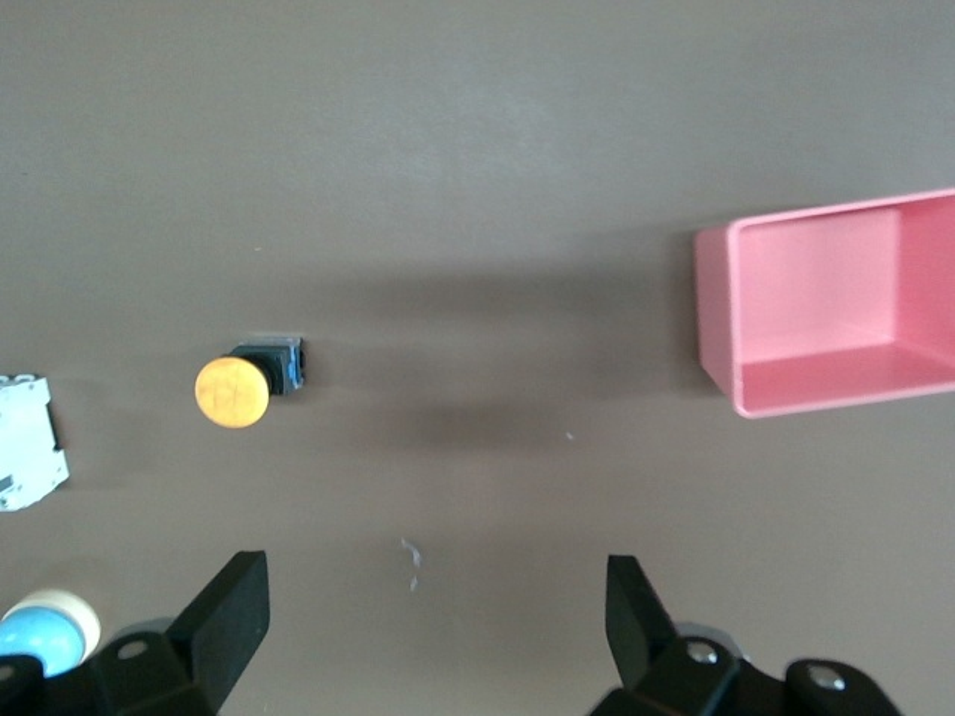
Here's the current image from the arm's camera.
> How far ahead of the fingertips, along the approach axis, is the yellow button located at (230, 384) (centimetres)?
14.5
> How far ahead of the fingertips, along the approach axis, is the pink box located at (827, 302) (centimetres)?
21.7
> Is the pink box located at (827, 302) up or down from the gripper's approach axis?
up
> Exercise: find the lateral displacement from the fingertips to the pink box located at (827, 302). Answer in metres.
right 0.238
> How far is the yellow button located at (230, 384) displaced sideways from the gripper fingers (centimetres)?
left 12.0
